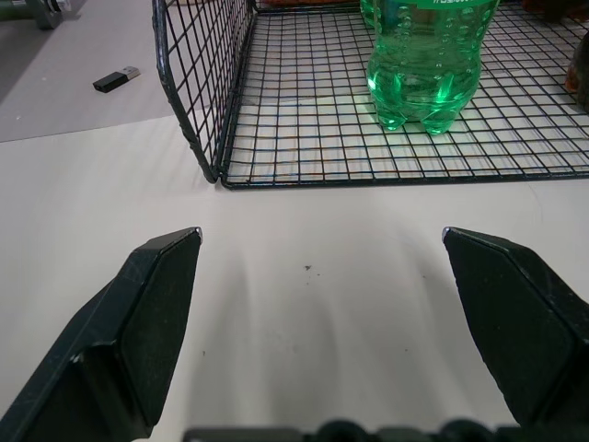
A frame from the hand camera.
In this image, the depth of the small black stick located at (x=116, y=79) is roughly 29 cm.
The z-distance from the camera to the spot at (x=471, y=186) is 19 cm.
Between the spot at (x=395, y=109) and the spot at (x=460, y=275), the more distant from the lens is the spot at (x=395, y=109).
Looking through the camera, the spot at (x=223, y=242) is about 17 cm away.
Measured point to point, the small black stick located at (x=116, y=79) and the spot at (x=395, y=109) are 22 cm apart.
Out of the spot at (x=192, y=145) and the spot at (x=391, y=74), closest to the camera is the spot at (x=192, y=145).
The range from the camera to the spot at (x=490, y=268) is 8 cm.
